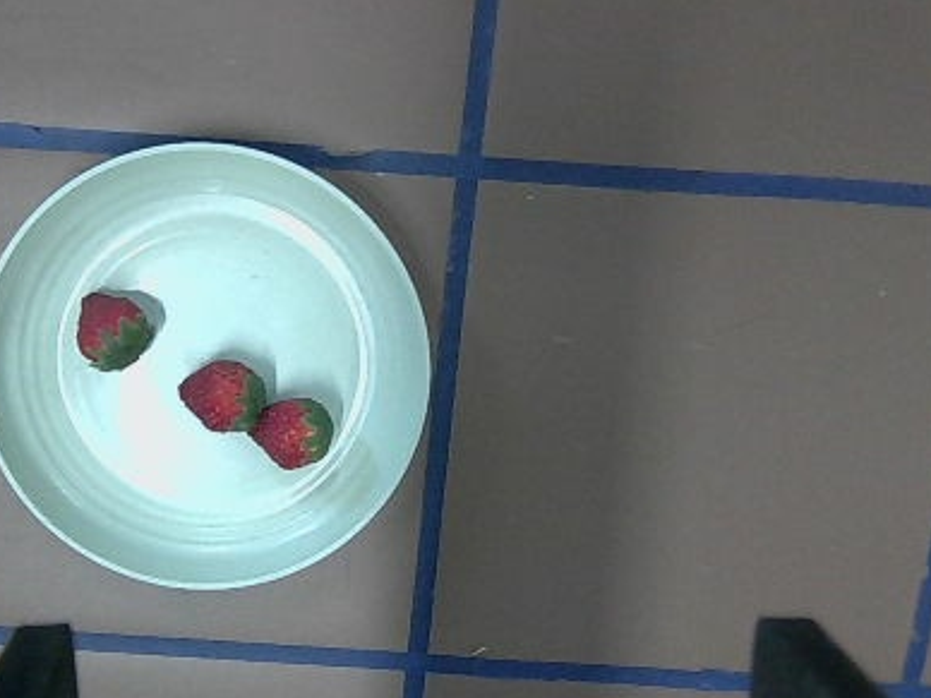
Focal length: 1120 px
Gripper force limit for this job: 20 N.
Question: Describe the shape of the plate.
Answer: The plate is round.

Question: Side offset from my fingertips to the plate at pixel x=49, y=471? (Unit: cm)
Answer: 14.5 cm left

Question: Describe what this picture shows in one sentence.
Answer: Three red strawberries with green tops sit on a pale mint-green plate, on a grayish-brown surface marked with a grid of blue lines, with dark gripper tips at the bottom edge.

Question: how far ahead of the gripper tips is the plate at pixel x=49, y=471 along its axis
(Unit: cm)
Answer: 33.2 cm

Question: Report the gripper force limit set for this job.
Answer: 20 N

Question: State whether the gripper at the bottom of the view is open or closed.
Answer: The gripper is open, with its two fingers spread wide apart.

